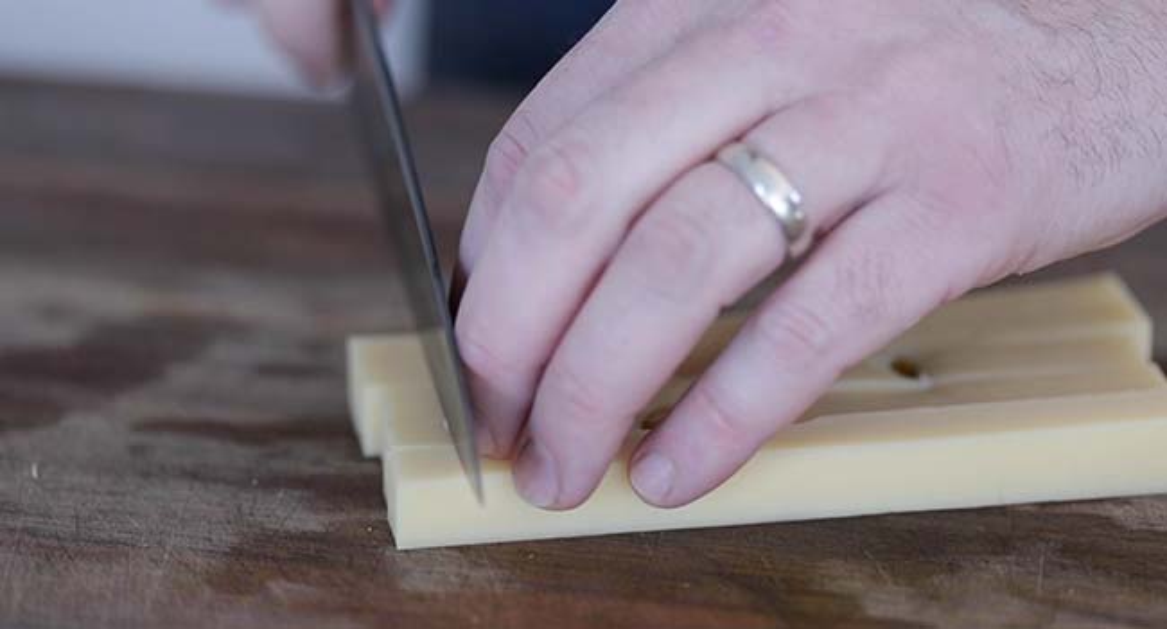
**how long the silver ring at column 771, row 193 is?**
Estimated 2.1 centimetres.

